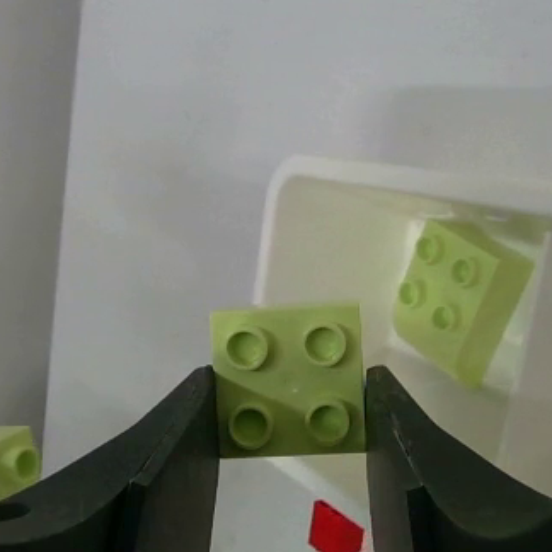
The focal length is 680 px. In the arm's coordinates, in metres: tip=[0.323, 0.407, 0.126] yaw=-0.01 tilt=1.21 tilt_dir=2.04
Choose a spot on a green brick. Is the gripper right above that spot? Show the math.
Green brick: at (287, 362)
Going straight down, the gripper lands at: (294, 381)
Offset right in the image ≈ 0.005 m
Offset up in the image ≈ 0.004 m
Image right, in the arm's axes = (cos(yaw), sin(yaw)) = (cos(-0.01), sin(-0.01)) = (1.000, -0.010)
Image up, in the arm's axes = (-sin(yaw), cos(yaw)) = (0.010, 1.000)
Move = offset right × image right + offset up × image up = 0.005 × (1.000, -0.010) + 0.004 × (0.010, 1.000) = (0.005, 0.004) m
Goal = tip + move = (0.323, 0.407) + (0.005, 0.004) = (0.328, 0.411) m
Length of the move = √(0.005² + 0.004²) = 0.006 m
Lined up (within 0.02 m)? 0.006 < 0.02, so yes
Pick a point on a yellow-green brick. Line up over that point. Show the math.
Yellow-green brick: at (464, 281)
Going straight down, the gripper lands at: (294, 381)
Offset right in the image ≈ -0.007 m (measured in the arm's xy plane; from this camera angle, the point appears right of the landing spot)
Offset up in the image ≈ 0.028 m
Image right, in the arm's axes = (cos(yaw), sin(yaw)) = (cos(-0.01), sin(-0.01)) = (1.000, -0.010)
Image up, in the arm's axes = (-sin(yaw), cos(yaw)) = (0.010, 1.000)
Move = offset right × image right + offset up × image up = -0.007 × (1.000, -0.010) + 0.028 × (0.010, 1.000) = (-0.007, 0.028) m
Goal = tip + move = (0.323, 0.407) + (-0.007, 0.028) = (0.316, 0.435) m
Length of the move = √((-0.007)² + 0.028²) = 0.029 m
Lined up before moving (within 0.02 m)? 0.029 ≥ 0.02, so no
